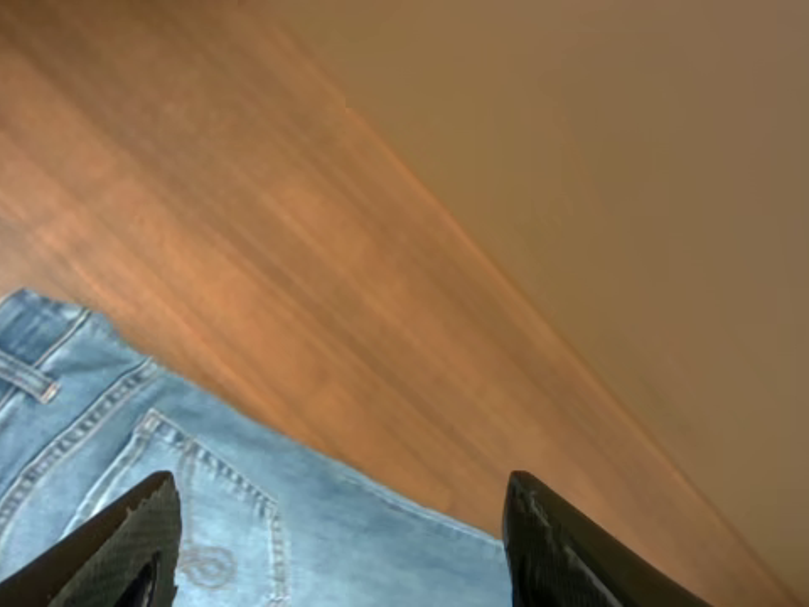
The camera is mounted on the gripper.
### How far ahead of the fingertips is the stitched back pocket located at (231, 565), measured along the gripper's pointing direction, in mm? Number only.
181

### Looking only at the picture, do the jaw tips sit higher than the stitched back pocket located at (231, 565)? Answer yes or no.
yes

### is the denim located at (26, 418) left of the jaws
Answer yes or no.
yes

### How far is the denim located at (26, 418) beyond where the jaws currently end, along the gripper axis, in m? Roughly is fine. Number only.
0.20

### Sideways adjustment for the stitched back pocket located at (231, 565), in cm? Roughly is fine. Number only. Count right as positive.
-8

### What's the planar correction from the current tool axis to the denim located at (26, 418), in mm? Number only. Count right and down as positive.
-197, 138

